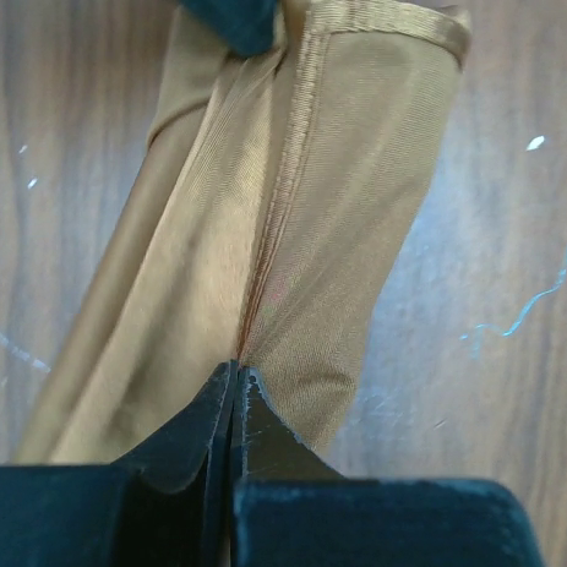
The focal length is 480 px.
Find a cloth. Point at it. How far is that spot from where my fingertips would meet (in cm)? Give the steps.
Where the fingertips would meet: pixel (238, 376), depth ≈ 14.8 cm
Cloth: pixel (283, 180), depth ≈ 15.1 cm
Ahead = object depth - fingertip depth = 15.1 - 14.8 = 0.3 cm
Right of the fingertips ≈ 1.4 cm
Down from the fingertips ≈ -6.1 cm
Distance = √(ahead² + right² + down²) = √(0.3² + 1.4² + (-6.1)²) = 6.3 cm
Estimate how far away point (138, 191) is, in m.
0.16
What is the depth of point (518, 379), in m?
0.17
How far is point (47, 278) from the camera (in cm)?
16.5
